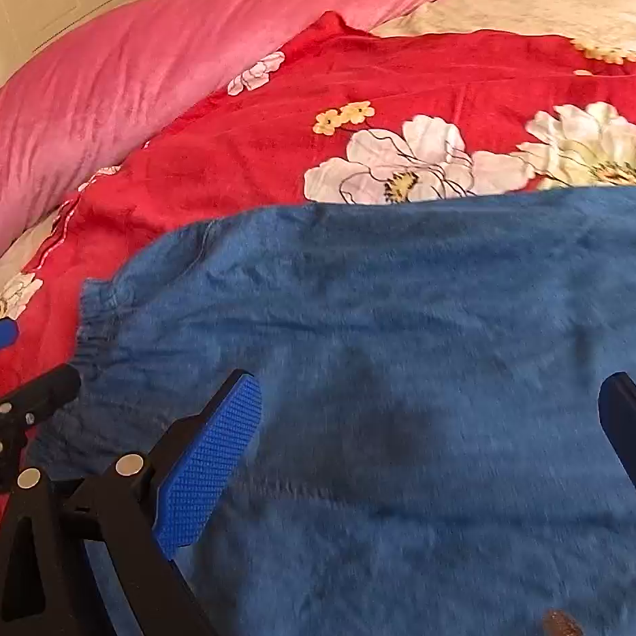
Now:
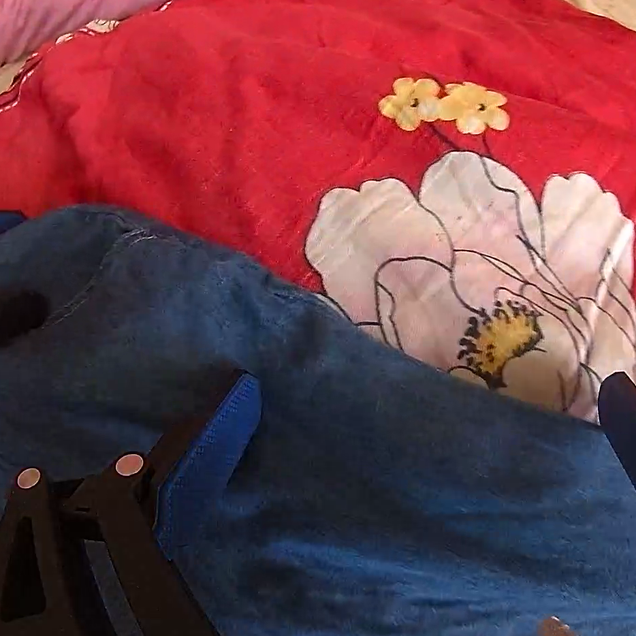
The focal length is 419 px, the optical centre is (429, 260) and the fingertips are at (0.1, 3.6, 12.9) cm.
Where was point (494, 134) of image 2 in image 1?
[369, 118]
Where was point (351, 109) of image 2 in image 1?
[301, 138]
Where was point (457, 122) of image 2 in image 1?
[351, 121]
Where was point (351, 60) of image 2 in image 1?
[289, 118]
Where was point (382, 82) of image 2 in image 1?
[309, 120]
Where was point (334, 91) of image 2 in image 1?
[289, 133]
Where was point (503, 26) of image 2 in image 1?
[365, 70]
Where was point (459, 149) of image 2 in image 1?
[356, 131]
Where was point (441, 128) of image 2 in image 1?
[345, 126]
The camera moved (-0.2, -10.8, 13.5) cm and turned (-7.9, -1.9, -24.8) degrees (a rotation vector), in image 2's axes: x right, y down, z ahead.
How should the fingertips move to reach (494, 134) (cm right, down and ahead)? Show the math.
Same point in image 1: (369, 118)
Lens distortion: too large to triangulate
Estimated depth ≈ 15.2 cm
Right of the camera ≈ 2.4 cm
Down from the camera ≈ -4.8 cm
From the fingertips = (right, down, depth) - fingertips = (2.4, -4.8, 15.2) - (0.1, 3.6, 12.9) = (2.3, -8.4, 2.3) cm
Would closing now pinch that exact spot? no
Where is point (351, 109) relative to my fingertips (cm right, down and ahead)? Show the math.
Same point in image 1: (301, 138)
Lens distortion: too large to triangulate
Estimated depth ≈ 15.5 cm
Right of the camera ≈ -3.1 cm
Down from the camera ≈ -5.9 cm
From the fingertips = (right, down, depth) - fingertips = (-3.1, -5.9, 15.5) - (0.1, 3.6, 12.9) = (-3.2, -9.5, 2.6) cm
Would closing now pinch that exact spot? no
